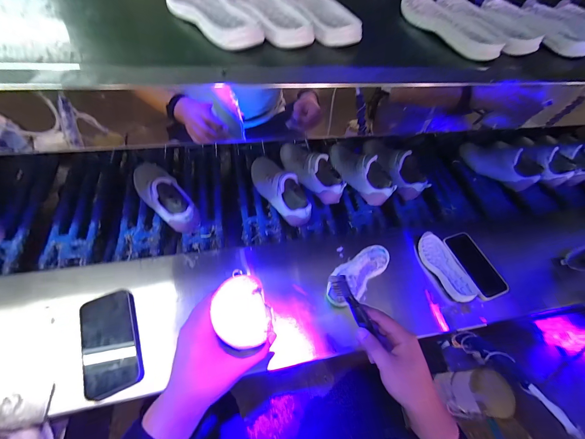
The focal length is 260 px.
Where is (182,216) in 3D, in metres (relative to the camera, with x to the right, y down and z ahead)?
(-0.239, -0.007, 0.560)

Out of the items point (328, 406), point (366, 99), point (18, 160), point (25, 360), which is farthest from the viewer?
point (366, 99)

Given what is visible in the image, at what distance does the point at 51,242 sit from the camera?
57.5cm

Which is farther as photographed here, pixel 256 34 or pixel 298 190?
pixel 298 190

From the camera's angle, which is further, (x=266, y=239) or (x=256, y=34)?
(x=266, y=239)

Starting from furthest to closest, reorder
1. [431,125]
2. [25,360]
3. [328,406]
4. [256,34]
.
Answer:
[431,125]
[328,406]
[25,360]
[256,34]

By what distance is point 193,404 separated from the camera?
28.7 centimetres

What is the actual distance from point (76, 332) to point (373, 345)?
1.646 ft

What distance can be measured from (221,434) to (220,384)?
12.87 inches

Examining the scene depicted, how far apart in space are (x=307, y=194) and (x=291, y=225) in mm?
112

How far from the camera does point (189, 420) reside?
28.2 cm

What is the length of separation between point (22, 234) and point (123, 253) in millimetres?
237

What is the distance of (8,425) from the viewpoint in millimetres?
376

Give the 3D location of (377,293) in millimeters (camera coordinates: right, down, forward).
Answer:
(279, 241, 837)

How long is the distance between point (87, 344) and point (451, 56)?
78.5cm

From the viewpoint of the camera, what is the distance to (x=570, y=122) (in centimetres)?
99.2

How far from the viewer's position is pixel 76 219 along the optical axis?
2.024 feet

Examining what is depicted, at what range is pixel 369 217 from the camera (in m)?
0.688

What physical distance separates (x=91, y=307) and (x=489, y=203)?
3.610 feet

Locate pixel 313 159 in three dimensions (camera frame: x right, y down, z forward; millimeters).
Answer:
(54, -159, 674)

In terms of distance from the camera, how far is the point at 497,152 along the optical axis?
79.8cm

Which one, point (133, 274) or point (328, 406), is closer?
point (133, 274)

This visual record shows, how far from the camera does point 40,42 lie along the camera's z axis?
0.327 meters
